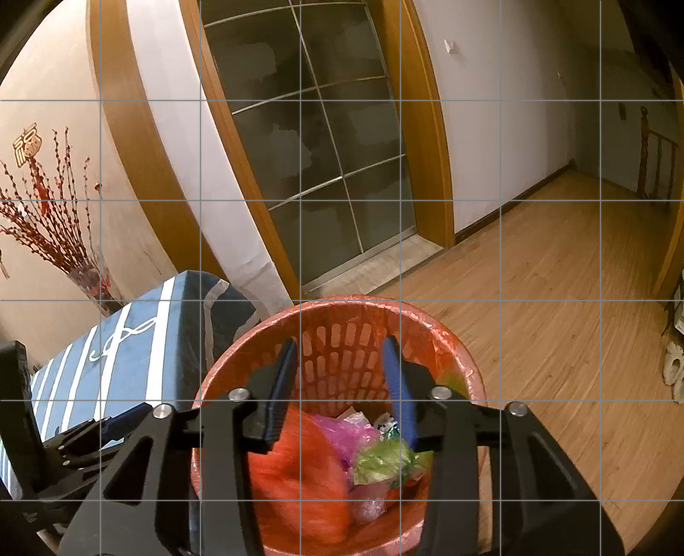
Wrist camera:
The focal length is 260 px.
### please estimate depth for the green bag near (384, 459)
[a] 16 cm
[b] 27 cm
b

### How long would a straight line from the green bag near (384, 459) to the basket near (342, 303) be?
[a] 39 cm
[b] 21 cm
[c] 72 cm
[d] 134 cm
b

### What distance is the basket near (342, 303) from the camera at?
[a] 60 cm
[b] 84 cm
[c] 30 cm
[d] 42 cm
c

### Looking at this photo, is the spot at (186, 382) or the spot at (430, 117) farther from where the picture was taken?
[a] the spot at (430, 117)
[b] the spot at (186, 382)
a

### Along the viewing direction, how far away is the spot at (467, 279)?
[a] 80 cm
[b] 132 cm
b

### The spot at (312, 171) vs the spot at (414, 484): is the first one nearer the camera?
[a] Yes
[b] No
b

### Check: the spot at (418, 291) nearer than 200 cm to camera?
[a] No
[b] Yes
b

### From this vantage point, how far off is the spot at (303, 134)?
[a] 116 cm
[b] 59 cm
a

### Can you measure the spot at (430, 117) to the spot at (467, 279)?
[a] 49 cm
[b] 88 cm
b

